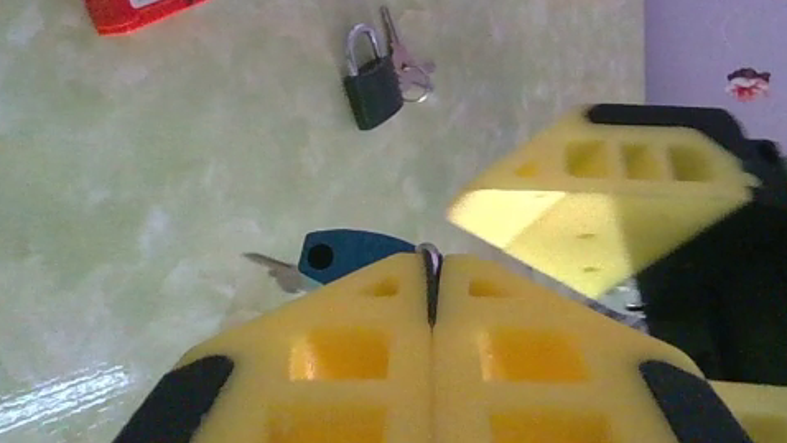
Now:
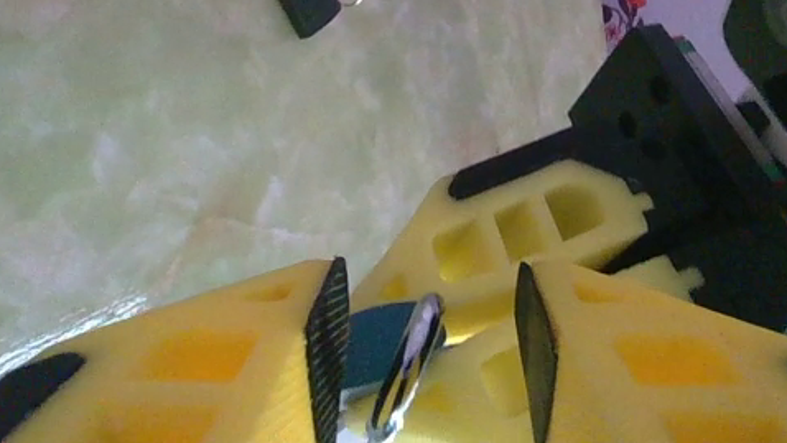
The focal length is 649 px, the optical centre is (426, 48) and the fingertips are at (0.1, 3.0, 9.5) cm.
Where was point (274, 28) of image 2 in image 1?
[336, 117]
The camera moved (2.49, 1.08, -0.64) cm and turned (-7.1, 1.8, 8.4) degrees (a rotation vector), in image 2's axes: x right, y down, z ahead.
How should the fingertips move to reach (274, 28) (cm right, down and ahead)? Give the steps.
Same point in image 1: (336, 117)
Lens distortion: small
With the camera's turn undone = (336, 117) rotated by (7.1, -1.8, -8.4) degrees = (321, 51)
Disparity in x = 321 - 274 = 47 px
Pixels from centre = 321 - 426 = -105 px
Depth = (focal length * move right - pixels from centre * move ahead) / disparity = (649 * 2.49 - (-105) * (-0.64)) / 47 = (1616.01 - 67.2) / 47 = 1548.81 / 47 = 33.0 cm
Right of the camera = (x - centre x) * depth / focal length = (274 - 426) * 33.0 / 649 = -7.7 cm
Down from the camera = (y - centre y) * depth / focal length = (28 - 48) * 33.0 / 649 = -1.0 cm
From the fingertips = (right, down, depth) - fingertips = (-7.7, -1.0, 33.0) - (0.1, 3.0, 9.5) = (-7.8, -4.0, 23.5) cm
Would the fingertips close on that exact spot? no
